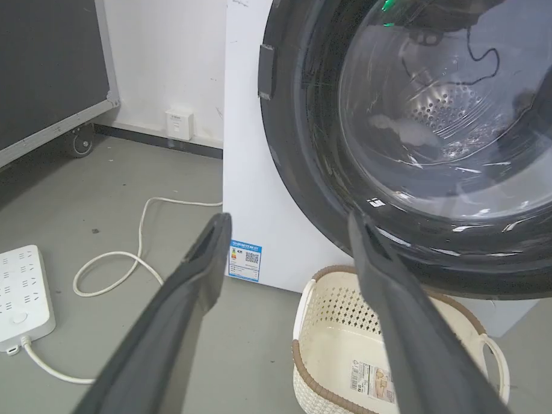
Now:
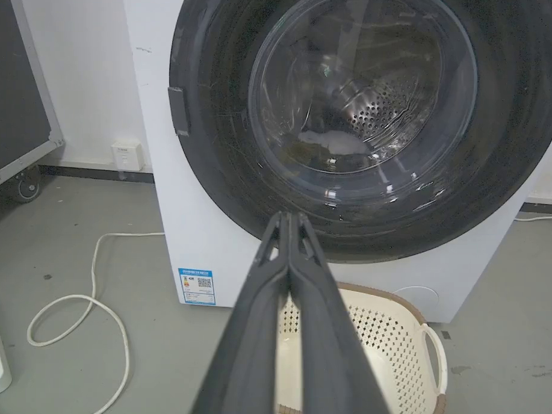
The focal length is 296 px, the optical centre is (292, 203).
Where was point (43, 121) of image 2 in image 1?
[103, 80]
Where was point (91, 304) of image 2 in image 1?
[136, 263]
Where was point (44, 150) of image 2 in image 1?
[101, 109]
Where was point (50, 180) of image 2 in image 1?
[102, 139]
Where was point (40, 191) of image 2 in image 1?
[92, 148]
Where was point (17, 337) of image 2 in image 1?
[63, 285]
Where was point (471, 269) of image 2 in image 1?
hidden
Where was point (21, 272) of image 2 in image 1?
[71, 223]
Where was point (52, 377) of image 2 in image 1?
[94, 329]
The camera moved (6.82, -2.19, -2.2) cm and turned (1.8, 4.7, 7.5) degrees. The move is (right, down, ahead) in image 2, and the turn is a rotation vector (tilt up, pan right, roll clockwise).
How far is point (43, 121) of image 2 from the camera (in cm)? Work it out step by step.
In image 1: (103, 80)
Lens distortion: too large to triangulate
Depth: about 95.4 cm
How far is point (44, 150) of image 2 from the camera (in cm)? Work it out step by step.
In image 1: (101, 109)
Lens distortion: too large to triangulate
Depth: about 97.2 cm
